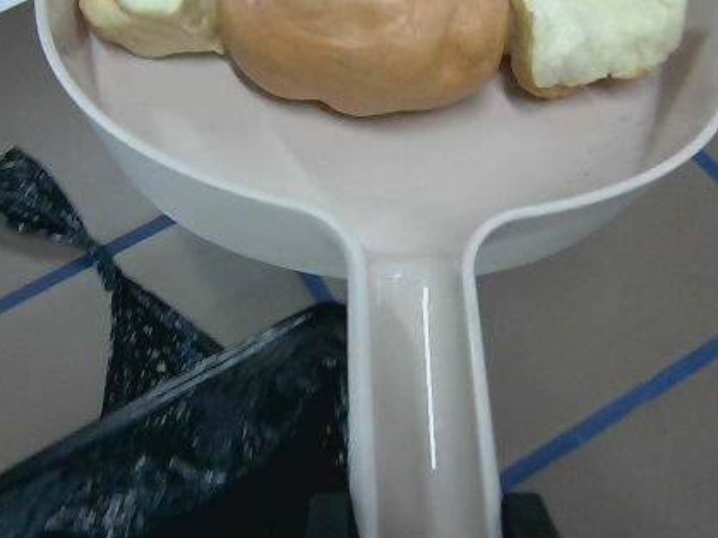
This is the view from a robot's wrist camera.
Question: From the camera, how far is the spot at (x=124, y=0)? Answer in a sentence.
Answer: The z-distance from the camera to the spot at (x=124, y=0) is 22.5cm.

Question: Give me the depth of the spot at (x=91, y=370). Answer in a sentence.
Answer: The distance between the lens and the spot at (x=91, y=370) is 44.7cm.

Question: I'd like the distance from the camera to the spot at (x=542, y=436). Answer in a sentence.
Answer: The depth at the spot at (x=542, y=436) is 41.1cm.

